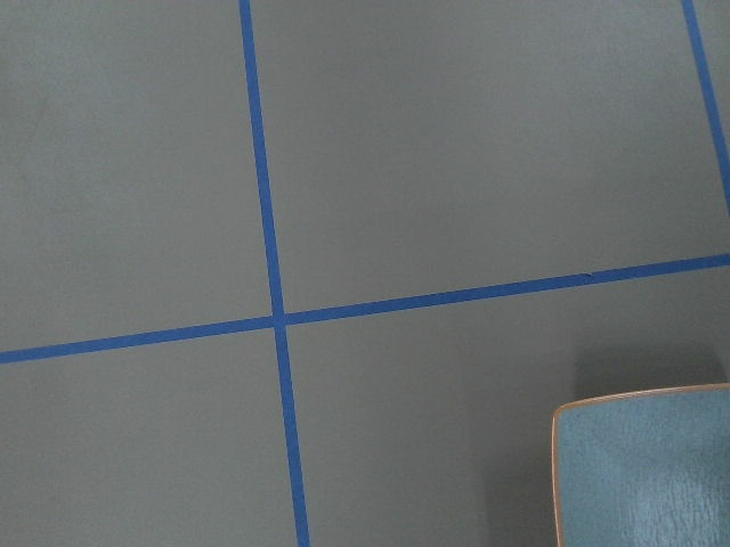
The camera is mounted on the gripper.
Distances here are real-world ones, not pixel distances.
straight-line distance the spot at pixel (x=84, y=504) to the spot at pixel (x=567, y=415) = 39.7 cm
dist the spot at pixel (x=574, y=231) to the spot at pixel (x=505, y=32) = 19.3 cm
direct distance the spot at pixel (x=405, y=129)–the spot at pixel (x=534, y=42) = 14.3 cm
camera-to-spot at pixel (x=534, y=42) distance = 48.1 cm
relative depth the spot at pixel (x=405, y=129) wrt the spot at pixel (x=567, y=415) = 9.8 cm
